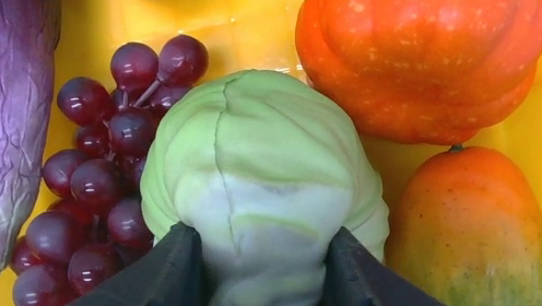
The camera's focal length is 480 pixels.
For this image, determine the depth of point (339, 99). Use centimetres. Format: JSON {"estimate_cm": 16.4}
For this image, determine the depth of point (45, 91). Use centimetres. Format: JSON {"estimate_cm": 18.9}
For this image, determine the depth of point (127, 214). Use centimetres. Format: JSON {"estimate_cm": 17.6}
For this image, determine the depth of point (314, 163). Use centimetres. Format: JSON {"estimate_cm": 12.6}
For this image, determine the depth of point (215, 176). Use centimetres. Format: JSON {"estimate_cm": 12.1}
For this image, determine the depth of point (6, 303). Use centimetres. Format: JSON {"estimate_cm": 18.8}
